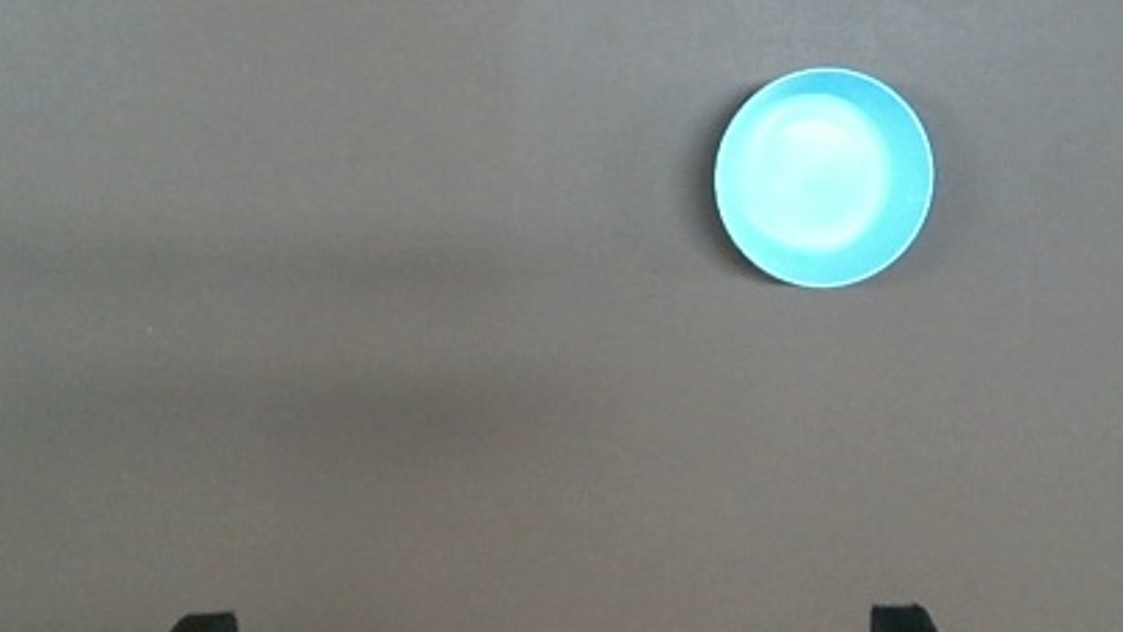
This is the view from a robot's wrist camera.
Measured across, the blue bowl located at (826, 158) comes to 12.2 cm.
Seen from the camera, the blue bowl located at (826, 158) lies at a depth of 62.4 cm.
